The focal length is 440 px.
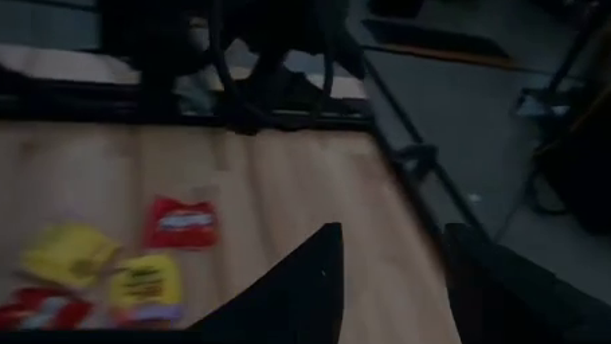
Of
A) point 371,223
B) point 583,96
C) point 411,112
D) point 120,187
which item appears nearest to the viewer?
point 120,187

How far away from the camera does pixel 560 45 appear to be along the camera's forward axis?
4.523 meters

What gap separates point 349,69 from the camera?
408 mm

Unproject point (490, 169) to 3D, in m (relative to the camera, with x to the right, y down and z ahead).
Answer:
(1.067, -0.011, 2.406)

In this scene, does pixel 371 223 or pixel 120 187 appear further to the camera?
pixel 371 223

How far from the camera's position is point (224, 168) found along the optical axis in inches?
25.45

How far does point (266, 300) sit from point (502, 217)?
2289 millimetres

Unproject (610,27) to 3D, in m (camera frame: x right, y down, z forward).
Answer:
(1.970, -0.936, 2.585)

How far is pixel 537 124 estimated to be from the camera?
2999 mm

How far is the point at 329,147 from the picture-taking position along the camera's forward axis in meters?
0.747

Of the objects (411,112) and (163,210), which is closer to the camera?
(163,210)

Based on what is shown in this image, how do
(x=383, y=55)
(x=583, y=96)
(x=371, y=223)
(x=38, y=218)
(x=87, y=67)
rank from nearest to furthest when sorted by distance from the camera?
(x=38, y=218), (x=371, y=223), (x=87, y=67), (x=583, y=96), (x=383, y=55)

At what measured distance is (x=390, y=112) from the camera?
8.559 feet

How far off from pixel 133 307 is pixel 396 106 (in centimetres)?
241.4

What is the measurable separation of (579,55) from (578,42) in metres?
0.108

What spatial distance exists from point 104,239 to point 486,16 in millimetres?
4940

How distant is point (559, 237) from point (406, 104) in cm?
118.9

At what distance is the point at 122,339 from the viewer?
0.037m

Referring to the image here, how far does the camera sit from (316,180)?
26.55 inches

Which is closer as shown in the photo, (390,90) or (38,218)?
(38,218)

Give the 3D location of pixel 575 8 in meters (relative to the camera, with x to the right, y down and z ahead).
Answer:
(3.384, -2.053, 5.067)

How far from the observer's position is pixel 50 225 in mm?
495

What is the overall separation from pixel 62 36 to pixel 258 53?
2.498 m
